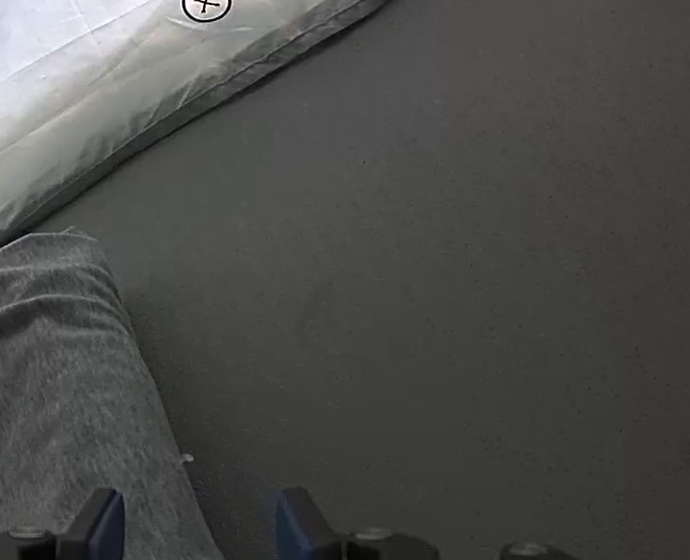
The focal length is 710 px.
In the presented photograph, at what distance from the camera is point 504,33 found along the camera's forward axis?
1.156ft

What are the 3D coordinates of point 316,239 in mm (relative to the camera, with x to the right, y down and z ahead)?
(-12, -17, 302)

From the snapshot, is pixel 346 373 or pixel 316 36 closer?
pixel 346 373

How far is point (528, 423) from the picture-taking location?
8.53 inches

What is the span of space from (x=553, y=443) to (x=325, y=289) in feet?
0.37

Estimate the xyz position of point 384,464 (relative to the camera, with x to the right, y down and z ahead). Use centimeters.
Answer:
(1.4, 5.9, 22.6)

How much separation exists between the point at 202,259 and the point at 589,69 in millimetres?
202

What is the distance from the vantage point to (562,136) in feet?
0.94

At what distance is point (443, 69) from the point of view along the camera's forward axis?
0.35m

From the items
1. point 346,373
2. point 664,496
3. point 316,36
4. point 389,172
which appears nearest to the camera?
point 664,496

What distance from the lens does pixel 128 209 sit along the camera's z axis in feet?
1.27

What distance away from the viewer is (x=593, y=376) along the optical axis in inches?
8.58

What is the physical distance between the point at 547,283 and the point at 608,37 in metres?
0.15

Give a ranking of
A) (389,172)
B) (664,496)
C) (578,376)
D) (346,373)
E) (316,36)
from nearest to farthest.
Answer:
(664,496) → (578,376) → (346,373) → (389,172) → (316,36)

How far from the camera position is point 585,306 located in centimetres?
23.5

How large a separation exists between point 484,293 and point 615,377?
59 mm

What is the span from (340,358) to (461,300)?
0.05m

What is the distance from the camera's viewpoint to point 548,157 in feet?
0.93

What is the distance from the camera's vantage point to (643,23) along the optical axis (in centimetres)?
31.5

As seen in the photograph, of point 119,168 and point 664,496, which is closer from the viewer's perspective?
point 664,496

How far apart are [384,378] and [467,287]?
46 mm

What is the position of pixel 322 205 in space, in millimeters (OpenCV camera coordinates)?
(-9, -33, 314)

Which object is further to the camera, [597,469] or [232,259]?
[232,259]
